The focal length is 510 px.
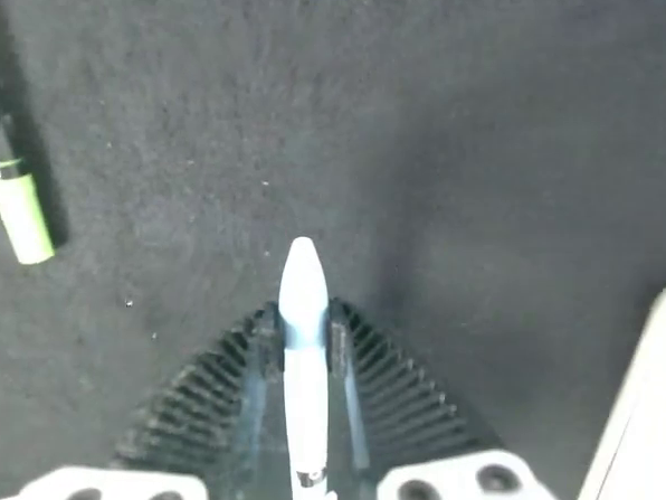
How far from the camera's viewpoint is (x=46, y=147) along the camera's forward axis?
14.7 centimetres

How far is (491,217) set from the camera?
0.16 meters

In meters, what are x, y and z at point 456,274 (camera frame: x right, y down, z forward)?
(0.041, 0.008, 0.167)

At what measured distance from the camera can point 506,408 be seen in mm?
191

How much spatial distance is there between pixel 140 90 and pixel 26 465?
0.15 m

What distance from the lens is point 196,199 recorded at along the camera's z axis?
0.504ft

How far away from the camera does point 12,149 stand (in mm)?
143

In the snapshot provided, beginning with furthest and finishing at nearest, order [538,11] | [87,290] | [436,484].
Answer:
[87,290]
[538,11]
[436,484]

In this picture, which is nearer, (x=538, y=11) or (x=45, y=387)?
(x=538, y=11)

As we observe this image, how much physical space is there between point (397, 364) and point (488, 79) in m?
0.09

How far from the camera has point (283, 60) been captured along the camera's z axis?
13.8cm

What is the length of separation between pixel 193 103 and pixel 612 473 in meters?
0.20

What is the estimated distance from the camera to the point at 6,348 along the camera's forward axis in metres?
0.17

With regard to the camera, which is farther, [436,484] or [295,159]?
[295,159]

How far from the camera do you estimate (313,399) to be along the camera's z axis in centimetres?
13.7

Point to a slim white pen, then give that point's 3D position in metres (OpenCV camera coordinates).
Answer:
(304, 324), at (-0.007, 0.019, 0.130)

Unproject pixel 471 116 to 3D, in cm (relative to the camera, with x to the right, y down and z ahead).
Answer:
(4.0, -3.8, 14.6)

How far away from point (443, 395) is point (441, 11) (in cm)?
9.8
